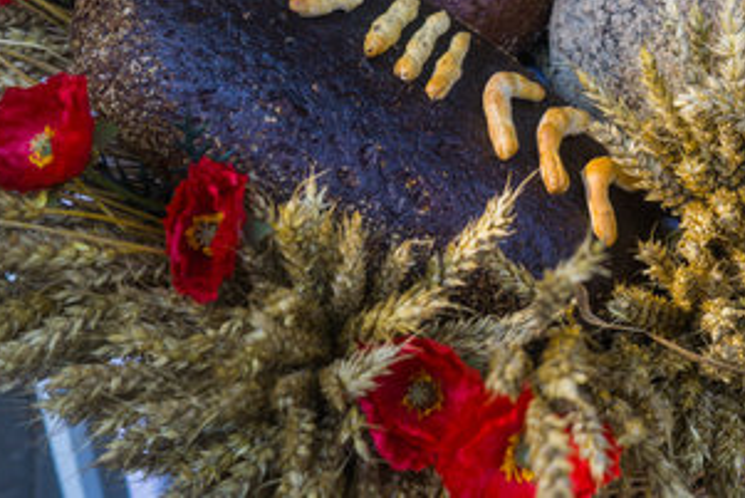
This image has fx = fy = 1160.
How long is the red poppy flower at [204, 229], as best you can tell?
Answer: 7.6 cm
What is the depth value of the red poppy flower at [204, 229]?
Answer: 64.2 cm
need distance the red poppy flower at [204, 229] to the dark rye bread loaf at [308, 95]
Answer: 10.8 cm
